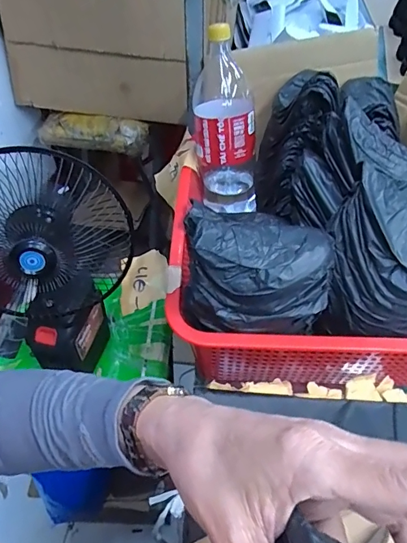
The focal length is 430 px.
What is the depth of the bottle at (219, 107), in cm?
67.8
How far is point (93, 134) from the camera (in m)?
1.176
